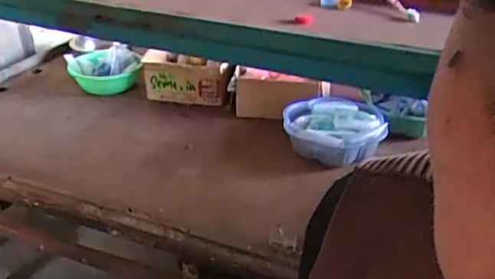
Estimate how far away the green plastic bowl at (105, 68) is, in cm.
180.8
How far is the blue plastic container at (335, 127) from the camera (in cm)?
142.1
